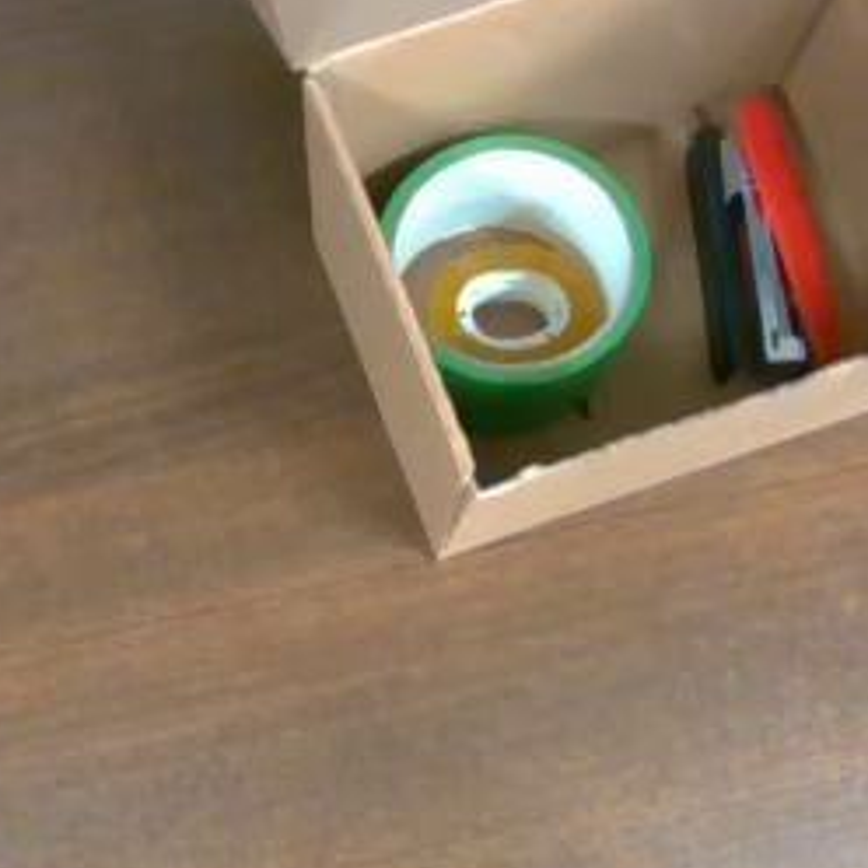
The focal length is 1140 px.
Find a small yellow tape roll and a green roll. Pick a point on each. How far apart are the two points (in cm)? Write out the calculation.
Small yellow tape roll: pixel (516, 271), depth ≈ 41.1 cm
Green roll: pixel (509, 187), depth ≈ 38.8 cm
Gap across the image ≈ 2.3 cm
Depth gap = 41.1 - 38.8 = 2.3 cm
Total distance = √(gap across the image² + depth gap²) = √(2.3² + 2.3²) = 3.3 cm
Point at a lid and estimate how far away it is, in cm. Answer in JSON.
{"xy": [316, 22], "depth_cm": 35.0}
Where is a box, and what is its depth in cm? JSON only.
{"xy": [586, 57], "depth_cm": 38.2}
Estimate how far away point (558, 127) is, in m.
0.421
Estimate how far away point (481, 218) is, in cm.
40.4
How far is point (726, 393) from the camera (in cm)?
41.3
